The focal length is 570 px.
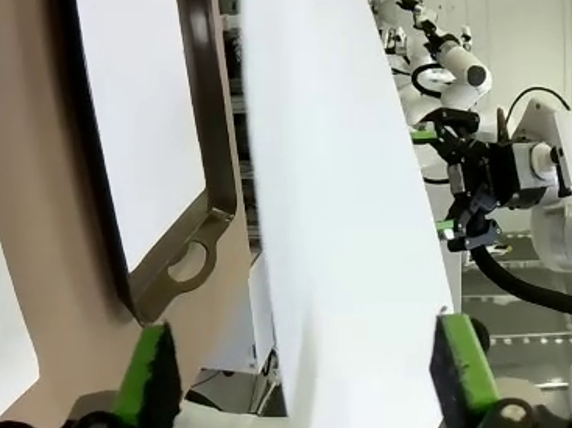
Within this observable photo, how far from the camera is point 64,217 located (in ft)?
1.460

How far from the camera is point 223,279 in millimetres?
796

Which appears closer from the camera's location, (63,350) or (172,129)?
(63,350)

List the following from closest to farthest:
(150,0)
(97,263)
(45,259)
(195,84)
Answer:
(45,259) < (97,263) < (150,0) < (195,84)

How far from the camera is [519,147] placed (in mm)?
563

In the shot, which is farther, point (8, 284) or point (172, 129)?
point (172, 129)

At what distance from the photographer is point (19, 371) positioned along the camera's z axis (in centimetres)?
38.5

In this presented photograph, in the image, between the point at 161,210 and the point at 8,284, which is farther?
the point at 161,210

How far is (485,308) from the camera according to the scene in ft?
17.980

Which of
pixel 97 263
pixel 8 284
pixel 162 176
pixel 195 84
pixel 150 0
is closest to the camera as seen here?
pixel 8 284

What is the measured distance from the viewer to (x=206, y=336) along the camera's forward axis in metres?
0.744

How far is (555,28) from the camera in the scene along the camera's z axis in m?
4.522

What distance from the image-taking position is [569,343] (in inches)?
193.54

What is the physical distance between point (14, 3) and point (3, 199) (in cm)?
14.6

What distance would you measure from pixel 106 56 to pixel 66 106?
0.072m

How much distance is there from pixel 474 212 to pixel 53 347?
0.431m

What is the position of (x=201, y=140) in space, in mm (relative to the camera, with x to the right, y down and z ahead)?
(-106, -91, 700)

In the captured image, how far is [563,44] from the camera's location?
4544 millimetres

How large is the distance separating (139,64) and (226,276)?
370mm

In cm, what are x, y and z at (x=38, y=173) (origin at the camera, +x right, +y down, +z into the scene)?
(-19.2, -2.9, 40.9)

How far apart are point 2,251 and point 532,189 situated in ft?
1.677

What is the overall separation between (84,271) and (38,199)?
9.1 centimetres

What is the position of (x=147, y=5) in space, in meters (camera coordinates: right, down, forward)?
(-0.146, -0.217, 0.550)
